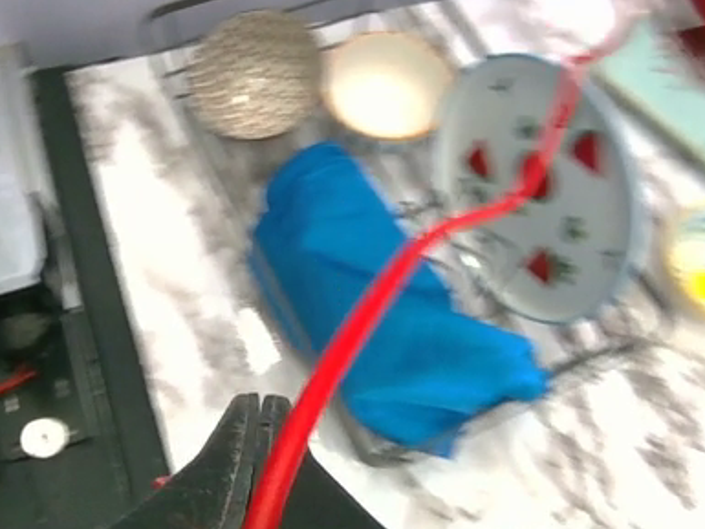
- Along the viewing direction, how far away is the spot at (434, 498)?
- Close to 552 mm.
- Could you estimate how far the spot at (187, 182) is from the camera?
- I'd say 628 mm.
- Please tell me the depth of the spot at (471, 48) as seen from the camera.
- Roughly 734 mm from the viewpoint.
